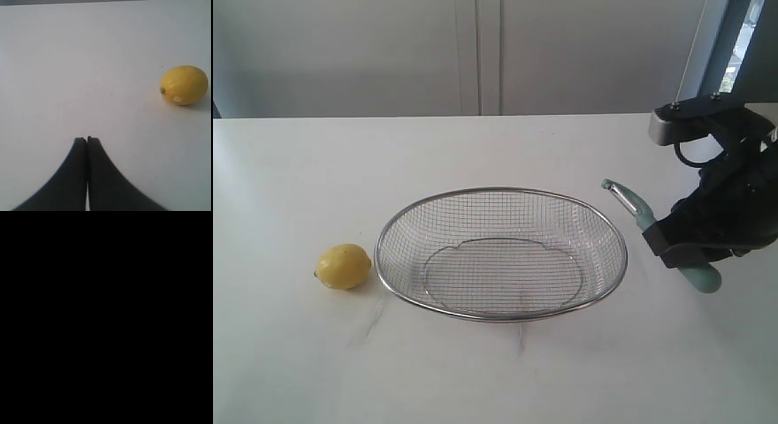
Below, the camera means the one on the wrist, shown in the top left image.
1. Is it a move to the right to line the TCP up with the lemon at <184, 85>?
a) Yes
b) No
a
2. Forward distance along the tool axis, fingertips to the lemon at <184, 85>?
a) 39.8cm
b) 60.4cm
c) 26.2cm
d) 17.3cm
d
